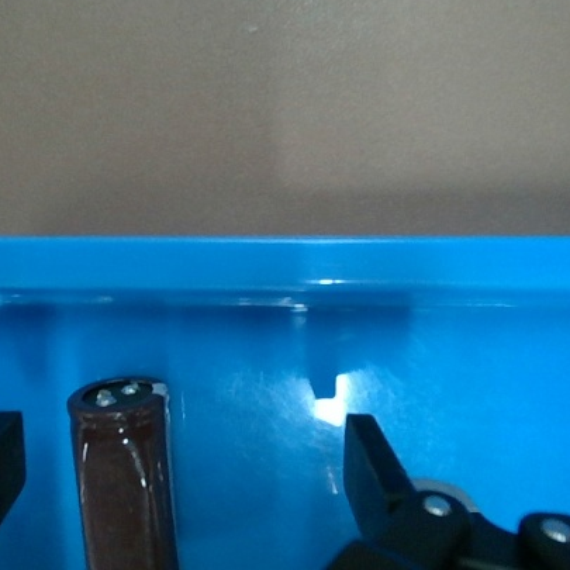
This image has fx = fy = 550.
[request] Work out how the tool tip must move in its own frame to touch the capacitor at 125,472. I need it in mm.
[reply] 16 to the left; 3 down; 11 back
